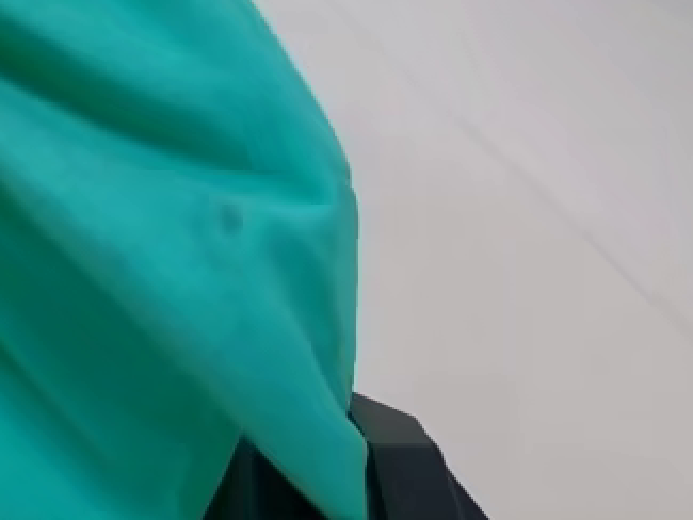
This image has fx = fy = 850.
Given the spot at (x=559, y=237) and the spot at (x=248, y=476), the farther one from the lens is the spot at (x=559, y=237).
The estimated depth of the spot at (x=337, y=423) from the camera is 73 mm.
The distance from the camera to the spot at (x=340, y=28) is 310 mm.
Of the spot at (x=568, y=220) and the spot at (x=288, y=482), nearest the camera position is the spot at (x=288, y=482).
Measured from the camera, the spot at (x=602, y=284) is 302 mm away.
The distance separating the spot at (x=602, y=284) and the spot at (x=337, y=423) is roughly 246 mm.
